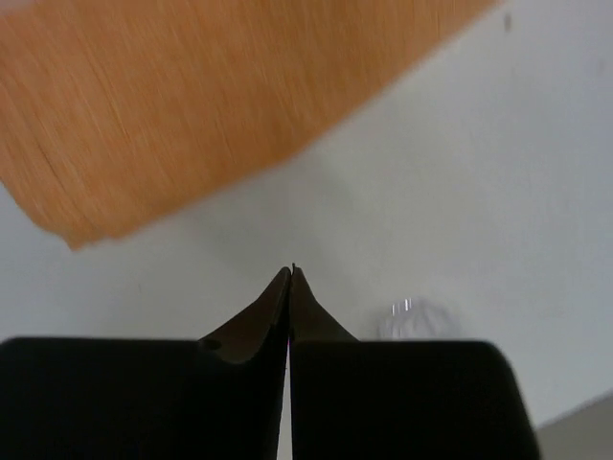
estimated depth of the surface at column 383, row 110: 25.1 centimetres.
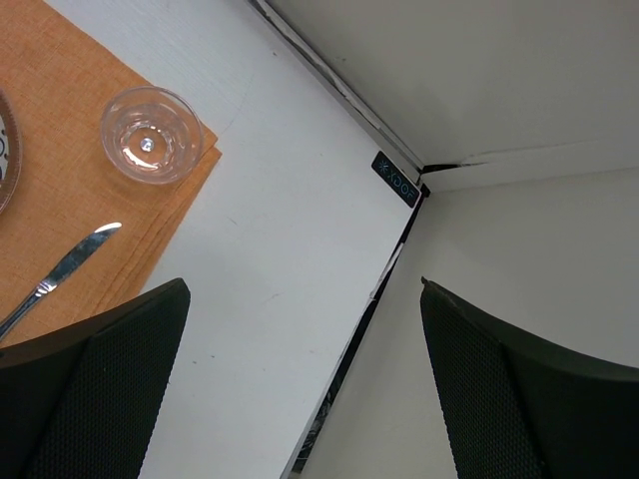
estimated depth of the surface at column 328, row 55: 55.7 centimetres.
